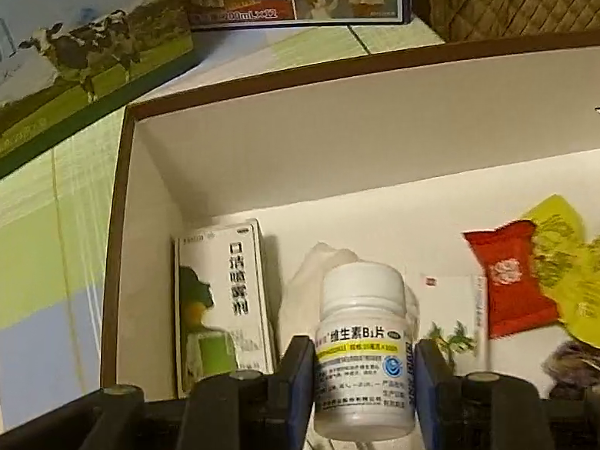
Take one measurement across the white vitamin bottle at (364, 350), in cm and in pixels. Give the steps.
Physical span ~ 5.0 cm
Edge pixels: (364, 446), (365, 261)
Span in the image = sqrt((365 - 364)**2 + (446 - 261)**2) = 185 px
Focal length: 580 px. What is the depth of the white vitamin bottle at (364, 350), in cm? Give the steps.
Distance from the camera = focal length * physical span / span in the image = 580 * 5.0 / 185 = 15.7 cm
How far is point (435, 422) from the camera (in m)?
0.11
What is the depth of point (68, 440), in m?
0.08
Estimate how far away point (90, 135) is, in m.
0.46
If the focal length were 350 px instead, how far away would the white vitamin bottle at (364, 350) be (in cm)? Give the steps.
Distance from the camera = focal length * physical span / span in the image = 350 * 5.0 / 185 = 9.5 cm
